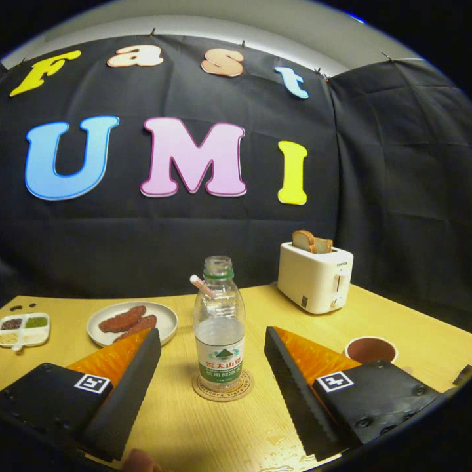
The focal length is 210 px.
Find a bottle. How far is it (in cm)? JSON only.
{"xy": [221, 310], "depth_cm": 21.4}
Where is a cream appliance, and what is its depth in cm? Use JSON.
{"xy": [314, 274], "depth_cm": 47.3}
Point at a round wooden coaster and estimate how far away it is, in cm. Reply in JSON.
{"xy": [212, 395], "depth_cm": 23.9}
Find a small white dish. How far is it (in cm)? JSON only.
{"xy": [166, 315], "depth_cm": 49.6}
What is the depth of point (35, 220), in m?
0.509
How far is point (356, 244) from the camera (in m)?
0.988
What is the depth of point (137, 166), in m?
0.615
